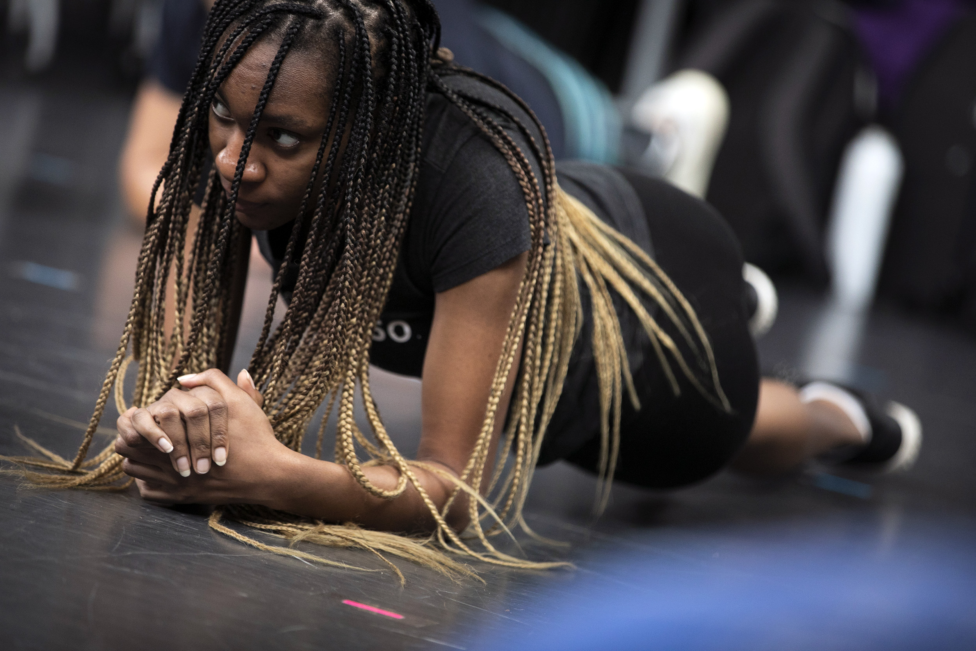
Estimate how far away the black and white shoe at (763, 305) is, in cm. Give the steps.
Edges: (748, 262), (757, 339)
True span across the view: about 6.9 cm
Apparent span = sqrt((757 - 748)^2 + (339 - 262)^2) = 78 px
Focal length: about 4780 px
Distance = focal length * true span / apparent span = 4780 * 6.9 / 78 = 422.8 cm
